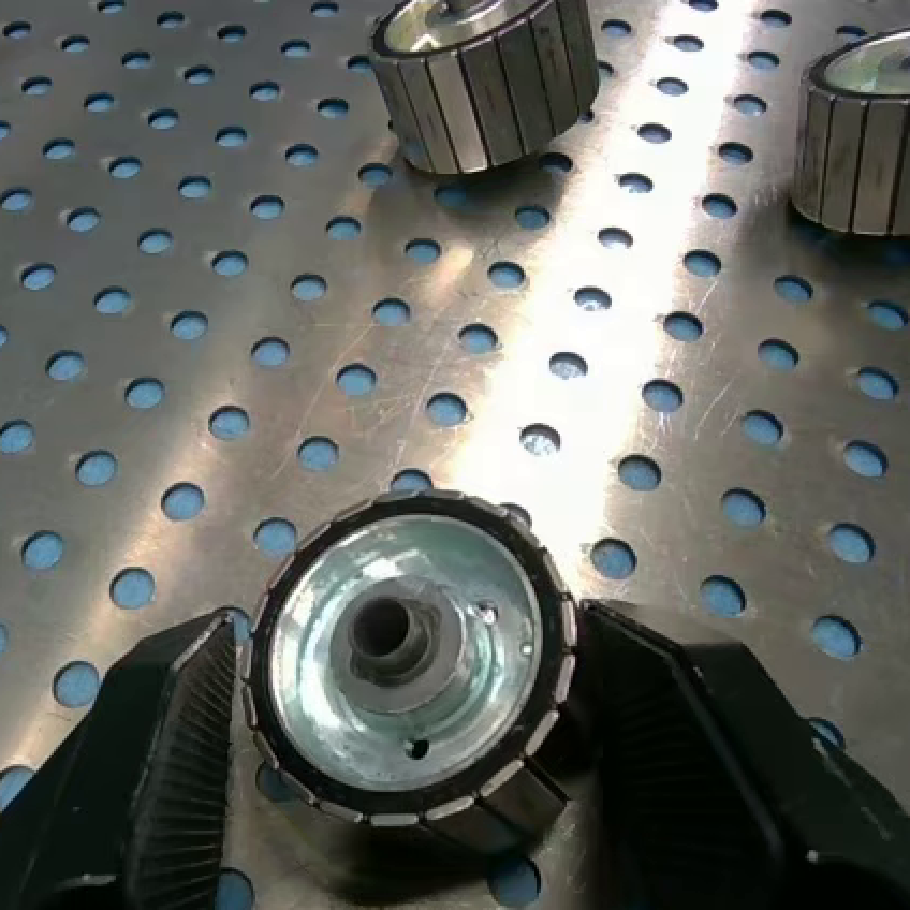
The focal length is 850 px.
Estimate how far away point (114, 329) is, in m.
0.147
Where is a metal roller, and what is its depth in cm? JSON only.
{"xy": [483, 80], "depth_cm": 13.7}
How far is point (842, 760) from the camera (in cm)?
6.8
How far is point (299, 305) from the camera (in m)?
0.146
